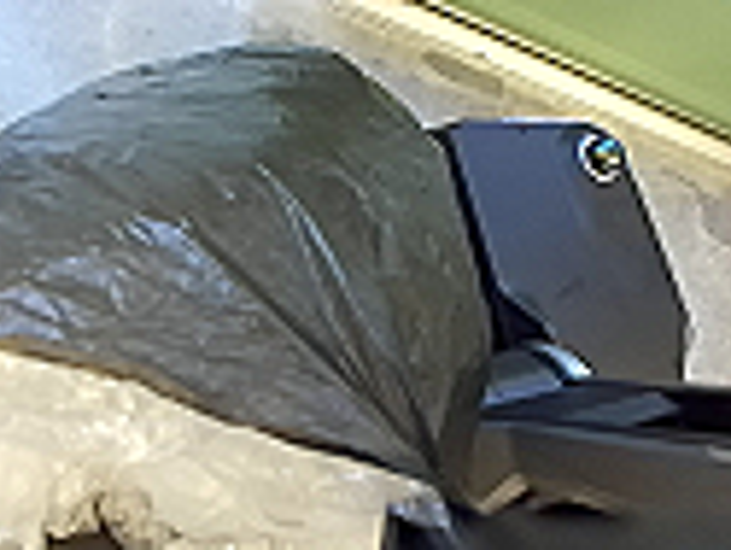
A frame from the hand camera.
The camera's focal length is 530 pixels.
Compare the depth of the dark trash bag seen at 266,219 and the floor seen at 728,277; which is closer to the camera? dark trash bag
Is the distance from the camera to the point at 505,295 greater than the distance to the point at 540,67? Write 1 for yes and 0 for no. 0
Find the distance between the point at 681,236 and the floor seen at 728,277. In cm, please. Roughly is fine. Digits only. 15
How far into the scene is the point at 576,313, counting from the camera? In cm, please. Roughly is fine. Digits only. 56
The point at 681,236 vs the point at 529,131, which is nearer the lens? point at 529,131
160 cm — is the point at 418,55 closer than that to the camera? Write 1 for yes and 0 for no. 1
From where this photo was taken, how far away is the point at 704,459? In cm, please. Roughly is fine. Digits only. 19
Any idea how far the dark trash bag seen at 266,219 is from the point at 576,313? In cm, please. Roughly is fine. Digits only. 48
